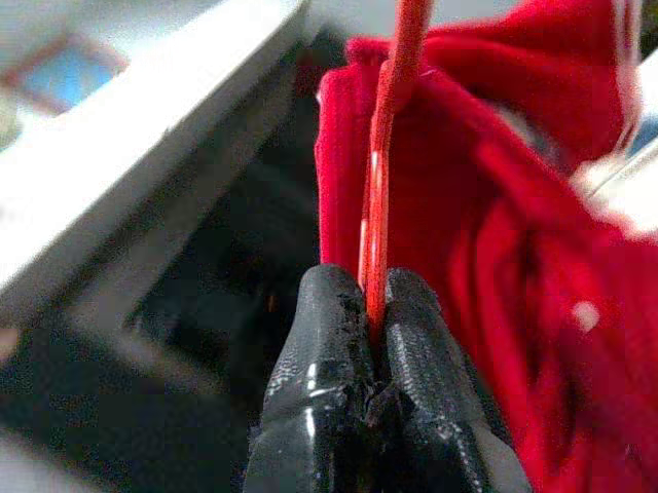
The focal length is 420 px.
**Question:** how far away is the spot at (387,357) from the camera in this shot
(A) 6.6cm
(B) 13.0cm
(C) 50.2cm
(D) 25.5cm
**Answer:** (A) 6.6cm

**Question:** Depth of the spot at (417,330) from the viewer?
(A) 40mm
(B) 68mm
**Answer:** (B) 68mm

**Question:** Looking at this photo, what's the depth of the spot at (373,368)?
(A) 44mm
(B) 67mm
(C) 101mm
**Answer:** (B) 67mm

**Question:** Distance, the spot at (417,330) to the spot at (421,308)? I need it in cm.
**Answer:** 0.7cm.

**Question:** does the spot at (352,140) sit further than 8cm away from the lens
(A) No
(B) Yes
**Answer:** (B) Yes

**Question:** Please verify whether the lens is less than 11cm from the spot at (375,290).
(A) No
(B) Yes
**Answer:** (B) Yes

